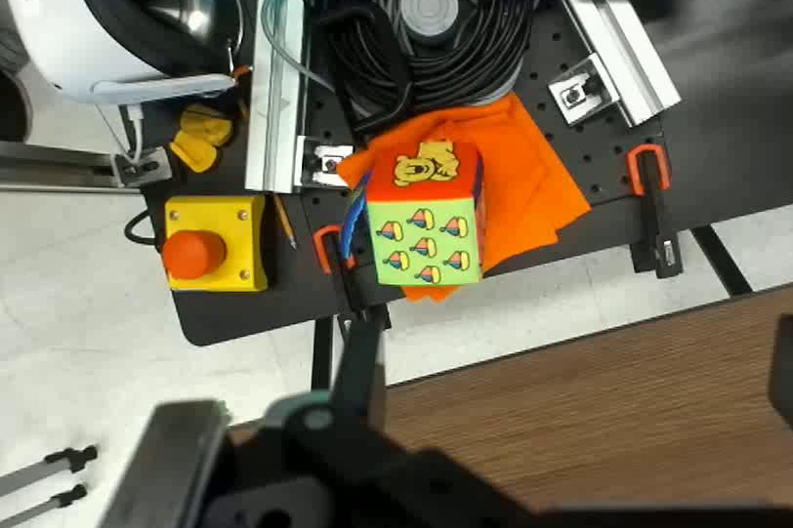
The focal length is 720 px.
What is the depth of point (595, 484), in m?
0.639
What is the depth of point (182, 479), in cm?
9.8
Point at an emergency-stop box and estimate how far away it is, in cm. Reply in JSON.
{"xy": [243, 244], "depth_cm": 57.8}
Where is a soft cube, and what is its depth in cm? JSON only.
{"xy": [424, 237], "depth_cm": 50.9}
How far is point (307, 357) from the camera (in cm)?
139.3
